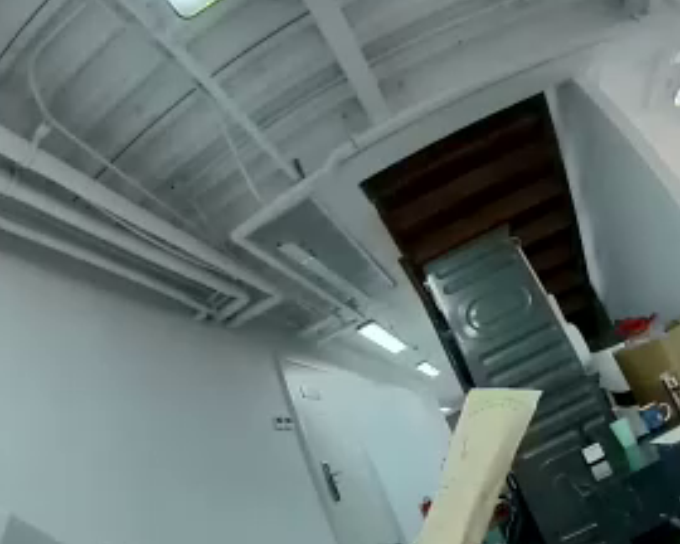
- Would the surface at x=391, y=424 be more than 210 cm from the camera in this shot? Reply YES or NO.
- YES
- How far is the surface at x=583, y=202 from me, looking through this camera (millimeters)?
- The camera is 2338 mm from the surface at x=583, y=202.
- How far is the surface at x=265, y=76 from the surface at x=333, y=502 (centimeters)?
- They're about 275.7 cm apart.
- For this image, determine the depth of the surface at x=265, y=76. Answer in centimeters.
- Looks like 181.8 cm.
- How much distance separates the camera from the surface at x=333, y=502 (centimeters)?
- 257.6 cm from the camera.
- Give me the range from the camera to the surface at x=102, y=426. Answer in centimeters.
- It's about 154.5 cm away.
